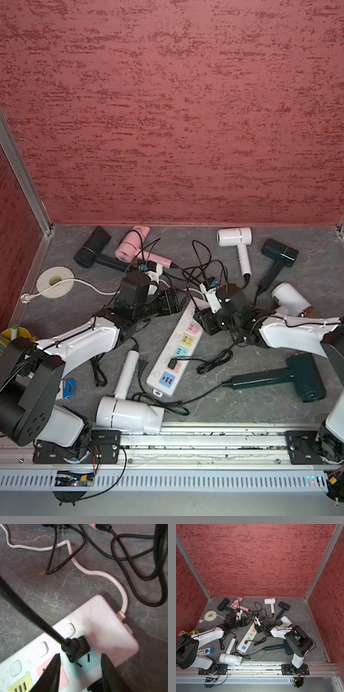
Depth-wise, along the approach, the power strip seen at 105,617 lies in front of the fingers by 4 cm.
The left-right offset of the power strip seen at 105,617 with respect to the end effector is 3 cm right.
